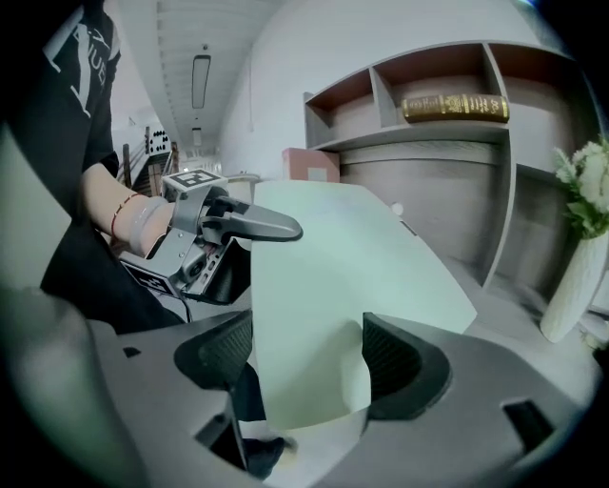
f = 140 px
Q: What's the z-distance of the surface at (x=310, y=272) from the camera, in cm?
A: The depth is 11.6 centimeters.
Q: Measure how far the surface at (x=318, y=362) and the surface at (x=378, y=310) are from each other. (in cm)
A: Around 6.0 centimeters, point to point.
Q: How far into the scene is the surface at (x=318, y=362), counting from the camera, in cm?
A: 7.8 centimeters.
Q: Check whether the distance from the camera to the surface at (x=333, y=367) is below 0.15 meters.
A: Yes
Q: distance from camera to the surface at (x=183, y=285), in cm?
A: Roughly 11.4 centimeters from the viewpoint.
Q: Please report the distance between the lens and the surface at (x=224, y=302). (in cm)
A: The depth is 15.0 centimeters.
